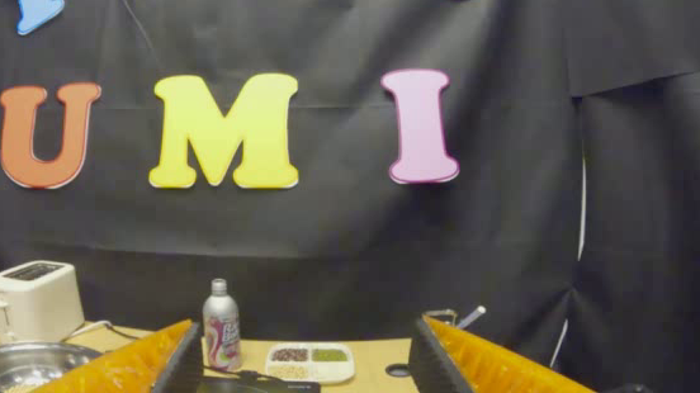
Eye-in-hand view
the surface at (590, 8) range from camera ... 82cm.
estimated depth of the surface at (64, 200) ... 86cm.
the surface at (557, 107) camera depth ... 95cm.
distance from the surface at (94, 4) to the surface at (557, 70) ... 132cm.
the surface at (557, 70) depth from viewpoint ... 95cm.
